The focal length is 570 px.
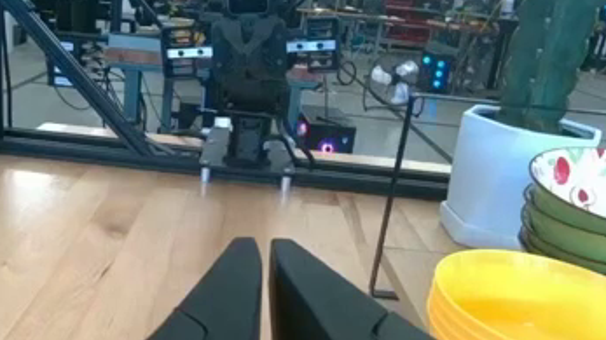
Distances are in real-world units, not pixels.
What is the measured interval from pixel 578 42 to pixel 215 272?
48.2 centimetres

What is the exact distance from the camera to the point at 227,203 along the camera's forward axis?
551 millimetres

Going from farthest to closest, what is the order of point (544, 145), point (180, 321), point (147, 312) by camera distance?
point (544, 145) → point (147, 312) → point (180, 321)

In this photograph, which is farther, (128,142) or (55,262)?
(128,142)

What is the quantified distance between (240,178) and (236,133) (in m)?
0.049

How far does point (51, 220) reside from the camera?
462 millimetres

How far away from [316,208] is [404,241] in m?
0.090

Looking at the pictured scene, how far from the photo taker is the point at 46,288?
371mm

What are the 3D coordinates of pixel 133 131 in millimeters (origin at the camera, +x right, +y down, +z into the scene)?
(-188, -43, 602)

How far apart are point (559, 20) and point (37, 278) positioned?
45.1 cm

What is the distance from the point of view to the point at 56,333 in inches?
13.02

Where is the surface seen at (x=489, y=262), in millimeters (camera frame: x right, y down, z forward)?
(90, 46, 294)

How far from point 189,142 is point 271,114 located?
12.5 cm

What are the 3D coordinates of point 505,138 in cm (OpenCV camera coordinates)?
(16.4, -2.6, 49.4)

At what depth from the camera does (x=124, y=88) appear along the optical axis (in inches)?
49.86

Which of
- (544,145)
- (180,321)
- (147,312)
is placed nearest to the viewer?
(180,321)

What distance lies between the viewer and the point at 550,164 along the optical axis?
0.405m

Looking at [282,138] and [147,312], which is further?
[282,138]

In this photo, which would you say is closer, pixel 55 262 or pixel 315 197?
pixel 55 262

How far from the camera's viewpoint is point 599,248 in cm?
32.1

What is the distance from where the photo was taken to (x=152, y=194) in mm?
542

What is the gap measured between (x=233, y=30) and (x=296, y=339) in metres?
0.492

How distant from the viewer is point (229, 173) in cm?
59.5
